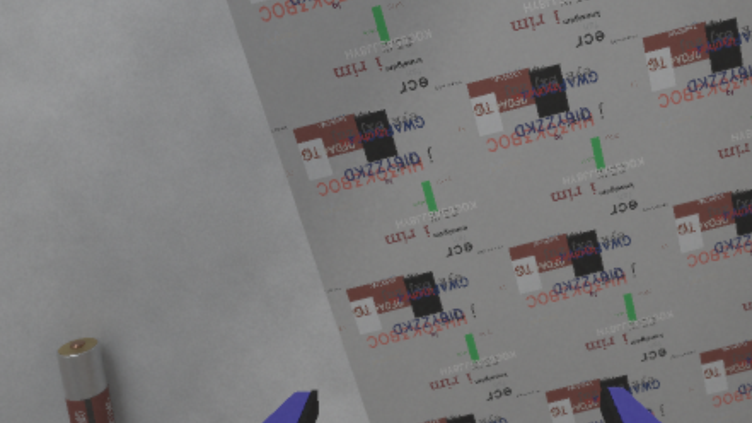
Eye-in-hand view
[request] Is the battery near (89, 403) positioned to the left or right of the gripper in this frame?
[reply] left
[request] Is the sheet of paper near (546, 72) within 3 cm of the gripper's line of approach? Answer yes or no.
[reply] no
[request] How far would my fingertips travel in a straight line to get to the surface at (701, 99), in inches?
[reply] 5.9 in
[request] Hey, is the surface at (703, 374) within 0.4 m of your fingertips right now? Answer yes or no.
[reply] yes
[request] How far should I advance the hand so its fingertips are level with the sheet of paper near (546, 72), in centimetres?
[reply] 10.4 cm
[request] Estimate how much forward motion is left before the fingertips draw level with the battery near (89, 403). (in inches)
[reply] 3.5 in
